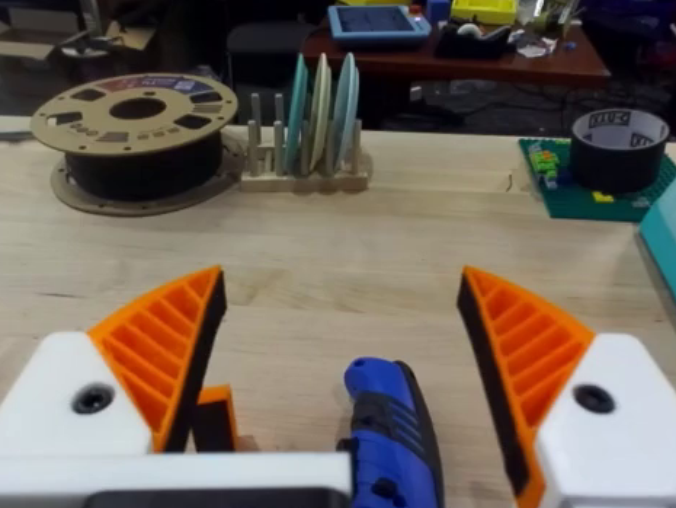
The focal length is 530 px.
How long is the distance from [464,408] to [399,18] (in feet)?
3.886

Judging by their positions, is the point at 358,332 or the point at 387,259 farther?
the point at 387,259

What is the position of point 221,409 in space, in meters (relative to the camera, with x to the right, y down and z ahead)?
(-0.052, 0.070, 0.240)

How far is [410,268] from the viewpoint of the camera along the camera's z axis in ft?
1.465

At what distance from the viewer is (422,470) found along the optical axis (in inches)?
10.51

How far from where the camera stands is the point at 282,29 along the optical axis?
8.460ft

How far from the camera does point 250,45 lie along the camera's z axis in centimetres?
240.2

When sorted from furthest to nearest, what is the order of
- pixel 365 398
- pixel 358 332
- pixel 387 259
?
pixel 387 259
pixel 358 332
pixel 365 398

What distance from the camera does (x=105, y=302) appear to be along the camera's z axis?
40.6cm

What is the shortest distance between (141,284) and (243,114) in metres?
2.528

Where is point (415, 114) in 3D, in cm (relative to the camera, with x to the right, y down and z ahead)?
(38.2, -69.4, 264.2)

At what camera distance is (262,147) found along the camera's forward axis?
1.891 ft

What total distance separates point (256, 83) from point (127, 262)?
2.652 m

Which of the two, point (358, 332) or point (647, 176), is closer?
point (358, 332)

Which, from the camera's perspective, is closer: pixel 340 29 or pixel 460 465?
pixel 460 465

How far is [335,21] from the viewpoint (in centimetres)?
127.8

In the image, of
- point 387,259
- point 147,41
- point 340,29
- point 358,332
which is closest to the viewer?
point 358,332

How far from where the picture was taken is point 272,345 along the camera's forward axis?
0.376 metres

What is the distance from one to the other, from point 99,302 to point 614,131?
1.697ft

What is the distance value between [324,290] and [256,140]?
0.229 m

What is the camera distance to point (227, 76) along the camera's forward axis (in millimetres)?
3194

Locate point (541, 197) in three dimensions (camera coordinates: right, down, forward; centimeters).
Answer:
(20.5, -5.7, 53.9)

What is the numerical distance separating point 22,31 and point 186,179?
3.388 meters
